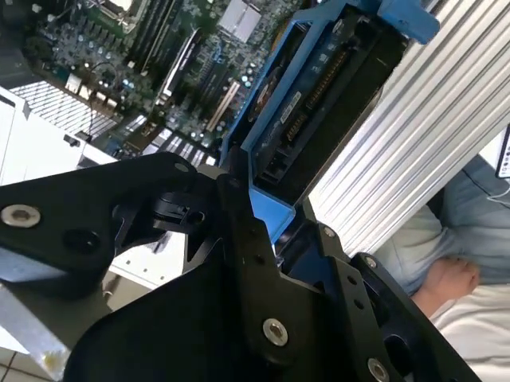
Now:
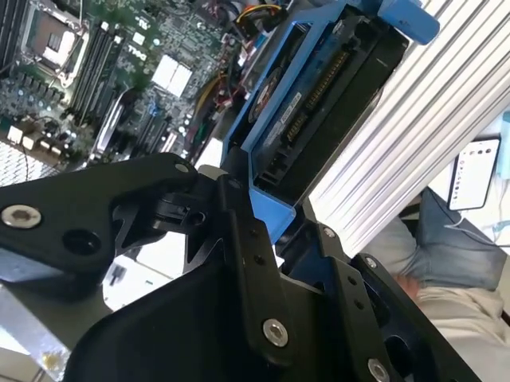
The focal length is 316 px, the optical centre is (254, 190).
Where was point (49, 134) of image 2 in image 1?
[106, 85]
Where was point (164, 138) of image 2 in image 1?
[226, 88]
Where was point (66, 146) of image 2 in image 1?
[122, 98]
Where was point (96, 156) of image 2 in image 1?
[160, 102]
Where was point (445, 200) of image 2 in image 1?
[494, 166]
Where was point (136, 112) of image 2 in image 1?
[198, 61]
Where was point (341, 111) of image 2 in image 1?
moved
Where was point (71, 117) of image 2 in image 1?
[132, 65]
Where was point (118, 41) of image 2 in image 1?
out of view
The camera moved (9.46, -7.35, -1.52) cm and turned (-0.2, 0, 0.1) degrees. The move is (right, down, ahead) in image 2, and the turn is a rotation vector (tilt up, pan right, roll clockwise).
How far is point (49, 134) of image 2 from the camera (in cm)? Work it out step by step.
In image 1: (106, 85)
Lens distortion: small
With the camera's turn undone = (106, 85) rotated by (0.2, 0, -0.1) degrees = (106, 84)
Shift in x = 106 - 49 = 57 px
Pixels from centre = 106 - 254 = -148 px
Depth = (focal length * move right - pixels from centre * move ahead) / shift = (316 * 9.46 - (-148) * (-1.52)) / 57 = (2989.36 - 224.96) / 57 = 2764.4 / 57 = 48.5 cm
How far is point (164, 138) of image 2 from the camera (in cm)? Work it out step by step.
In image 1: (226, 88)
Lens distortion: small
With the camera's turn undone = (226, 88) rotated by (0.2, 0, -0.1) degrees = (226, 87)
Shift in x = 226 - 164 = 62 px
Pixels from centre = 226 - 254 = -28 px
Depth = (focal length * move right - pixels from centre * move ahead) / shift = (316 * 9.46 - (-28) * (-1.52)) / 62 = (2989.36 - 42.56) / 62 = 2946.8 / 62 = 47.5 cm
